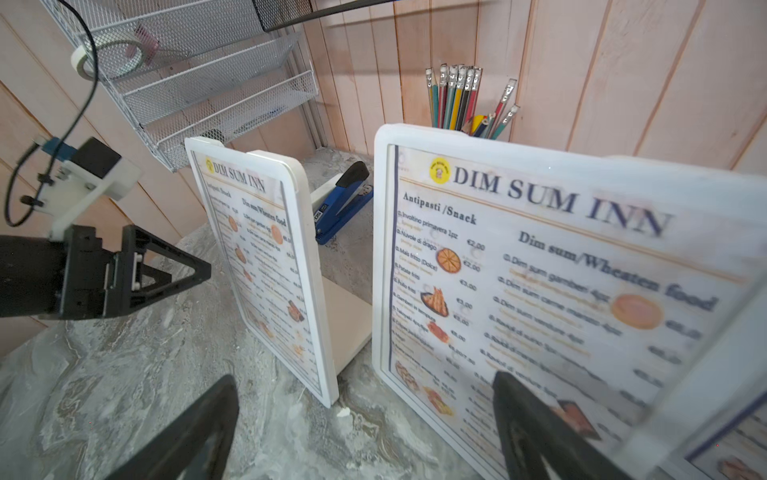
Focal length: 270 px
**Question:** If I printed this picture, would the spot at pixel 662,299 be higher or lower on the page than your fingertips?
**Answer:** The spot at pixel 662,299 is higher in the picture.

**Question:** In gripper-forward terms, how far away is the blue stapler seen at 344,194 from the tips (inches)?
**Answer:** The blue stapler seen at 344,194 is 14.6in ahead.

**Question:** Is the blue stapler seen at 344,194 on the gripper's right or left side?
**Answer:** For the blue stapler seen at 344,194, it's left.

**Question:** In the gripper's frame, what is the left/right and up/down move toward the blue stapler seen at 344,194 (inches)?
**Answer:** It's 1.7in left and 2.1in down.

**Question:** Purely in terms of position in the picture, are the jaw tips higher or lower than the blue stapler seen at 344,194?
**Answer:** In the picture, the jaw tips appear lower than the blue stapler seen at 344,194.

